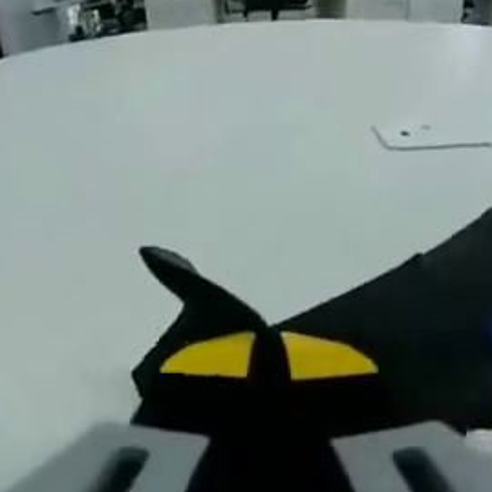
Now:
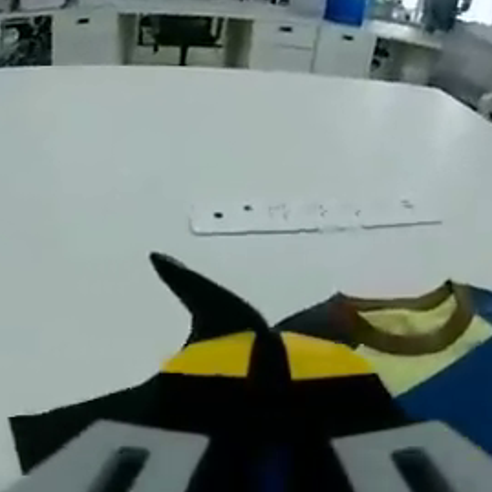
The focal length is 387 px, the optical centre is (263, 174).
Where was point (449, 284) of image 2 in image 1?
out of view
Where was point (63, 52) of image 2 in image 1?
[158, 23]
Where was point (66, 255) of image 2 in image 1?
[279, 172]
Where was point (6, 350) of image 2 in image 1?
[247, 258]
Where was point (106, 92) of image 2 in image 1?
[246, 43]
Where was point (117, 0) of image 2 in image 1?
out of view
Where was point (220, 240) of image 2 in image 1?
[412, 153]
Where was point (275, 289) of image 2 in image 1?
[470, 189]
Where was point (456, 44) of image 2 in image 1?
out of view
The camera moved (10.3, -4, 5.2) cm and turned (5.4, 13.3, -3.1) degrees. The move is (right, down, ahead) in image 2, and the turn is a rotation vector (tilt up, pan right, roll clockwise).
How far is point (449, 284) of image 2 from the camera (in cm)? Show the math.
Match in image 1: out of view, so can't triangulate
Estimated depth: about 32.4 cm
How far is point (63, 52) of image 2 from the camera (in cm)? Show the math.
Match in image 1: (158, 23)
Lens distortion: too large to triangulate
Estimated depth: about 188.0 cm
